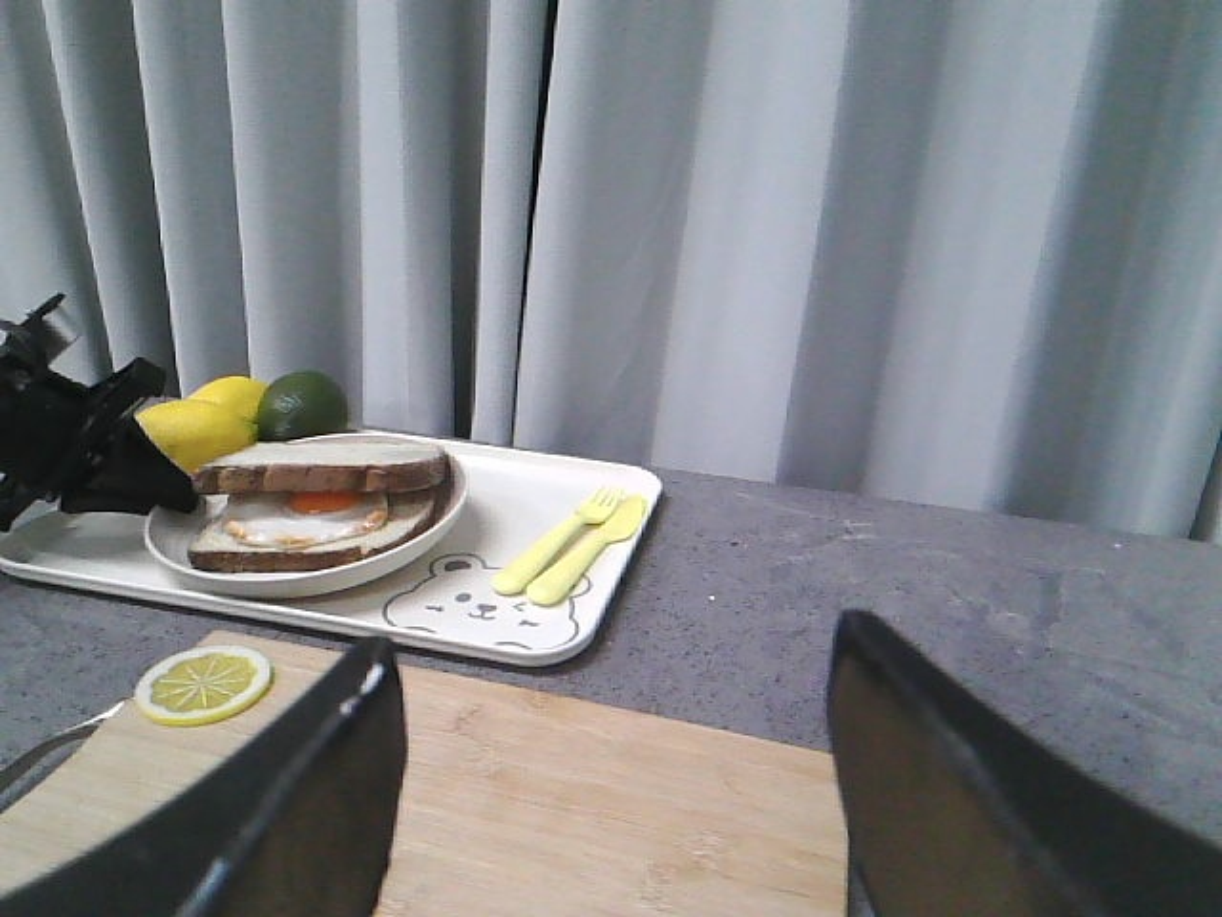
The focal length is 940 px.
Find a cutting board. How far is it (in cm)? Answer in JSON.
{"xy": [548, 803], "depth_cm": 38.9}
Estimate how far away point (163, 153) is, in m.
0.807
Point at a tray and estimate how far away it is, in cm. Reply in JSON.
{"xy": [440, 602], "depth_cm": 55.5}
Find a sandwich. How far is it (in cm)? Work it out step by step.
Pixel: (319, 505)
Opposite edges: (222, 508), (446, 501)
Size in the image = sqrt((446 - 222)^2 + (508 - 501)^2) = 224 px
Actual size: about 13.9 cm
Depth = focal length * actual size / size in the image = 940 * 13.9 / 224 = 58.3 cm
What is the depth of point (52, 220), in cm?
85.6
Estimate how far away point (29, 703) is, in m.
0.458
